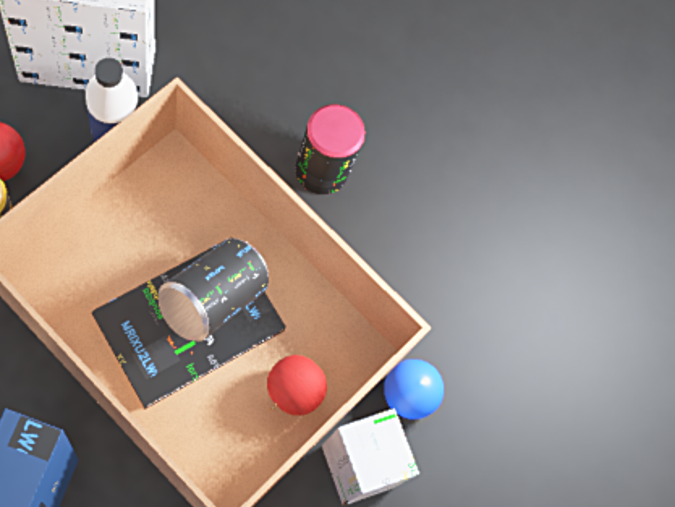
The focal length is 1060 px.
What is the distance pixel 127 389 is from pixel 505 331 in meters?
0.453

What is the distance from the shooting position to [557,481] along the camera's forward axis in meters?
1.239

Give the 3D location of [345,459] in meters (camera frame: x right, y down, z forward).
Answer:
(0.008, 0.213, 1.106)

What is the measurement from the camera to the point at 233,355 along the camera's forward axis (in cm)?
120.8

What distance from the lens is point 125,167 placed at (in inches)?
50.07

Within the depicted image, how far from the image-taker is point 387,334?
1.244 m

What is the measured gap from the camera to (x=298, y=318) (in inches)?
49.21

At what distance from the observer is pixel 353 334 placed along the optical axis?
49.38 inches

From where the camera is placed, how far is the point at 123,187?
1268mm

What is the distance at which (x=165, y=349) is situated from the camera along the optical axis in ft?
3.930

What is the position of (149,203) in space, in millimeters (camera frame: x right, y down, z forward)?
(-226, -60, 1267)

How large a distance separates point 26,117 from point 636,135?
2.554ft

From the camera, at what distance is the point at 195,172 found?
128.8 centimetres

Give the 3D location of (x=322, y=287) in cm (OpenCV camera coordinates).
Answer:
(-1.8, 4.0, 126.7)
